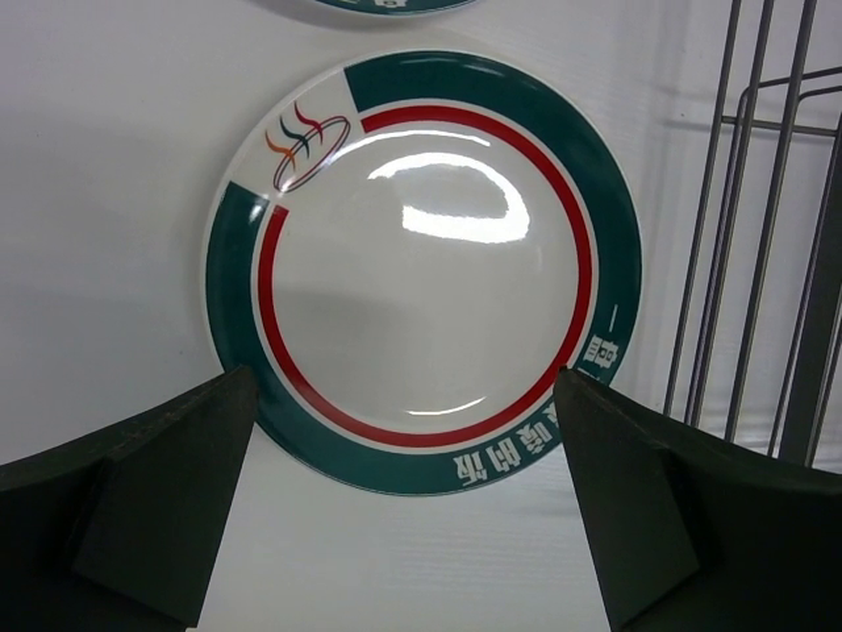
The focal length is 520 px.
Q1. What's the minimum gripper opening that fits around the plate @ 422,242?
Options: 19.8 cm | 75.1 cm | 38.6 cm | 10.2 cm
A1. 19.8 cm

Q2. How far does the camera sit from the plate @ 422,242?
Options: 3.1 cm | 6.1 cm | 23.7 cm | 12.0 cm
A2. 23.7 cm

